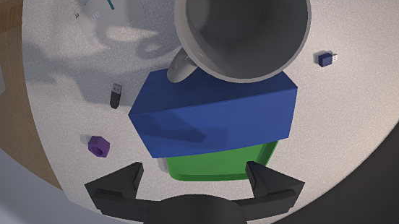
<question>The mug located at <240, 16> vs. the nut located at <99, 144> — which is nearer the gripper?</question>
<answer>The mug</answer>
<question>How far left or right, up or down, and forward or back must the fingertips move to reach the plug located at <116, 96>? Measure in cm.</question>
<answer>10.7 cm to the left, then 2.9 cm up, then 10.4 cm forward</answer>
